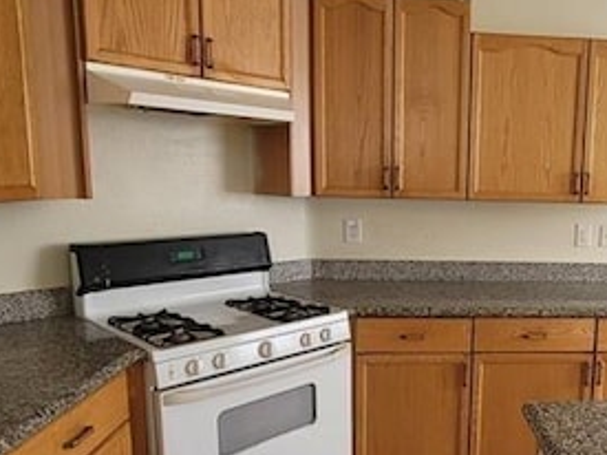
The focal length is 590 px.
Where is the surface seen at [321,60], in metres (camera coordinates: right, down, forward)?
(0.10, -0.68, 2.55)

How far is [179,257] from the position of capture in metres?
2.50

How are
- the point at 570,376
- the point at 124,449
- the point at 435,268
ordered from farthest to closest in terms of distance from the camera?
the point at 435,268 > the point at 570,376 > the point at 124,449

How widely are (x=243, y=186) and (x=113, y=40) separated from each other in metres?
0.85

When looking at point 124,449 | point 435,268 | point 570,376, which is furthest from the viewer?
point 435,268

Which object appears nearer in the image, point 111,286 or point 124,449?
point 124,449

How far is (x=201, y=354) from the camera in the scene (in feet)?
6.49

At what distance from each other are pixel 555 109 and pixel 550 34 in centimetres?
48

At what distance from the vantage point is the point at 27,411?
1.47 meters

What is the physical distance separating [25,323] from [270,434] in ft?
2.87

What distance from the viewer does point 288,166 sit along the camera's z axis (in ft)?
8.49

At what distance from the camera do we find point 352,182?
103 inches

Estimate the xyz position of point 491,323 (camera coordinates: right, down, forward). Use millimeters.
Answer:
(778, 399, 2315)

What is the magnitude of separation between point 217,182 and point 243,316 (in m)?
0.67

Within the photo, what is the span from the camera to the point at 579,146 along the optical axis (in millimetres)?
2426

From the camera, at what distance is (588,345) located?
225cm

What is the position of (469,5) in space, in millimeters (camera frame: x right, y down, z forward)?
(716, -945, 2475)

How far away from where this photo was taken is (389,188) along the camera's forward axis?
2.58 meters

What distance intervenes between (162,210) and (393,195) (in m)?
0.93

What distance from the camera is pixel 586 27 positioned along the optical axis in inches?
105

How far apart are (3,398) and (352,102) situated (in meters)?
1.62

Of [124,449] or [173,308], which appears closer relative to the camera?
[124,449]

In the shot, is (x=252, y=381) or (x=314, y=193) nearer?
(x=252, y=381)
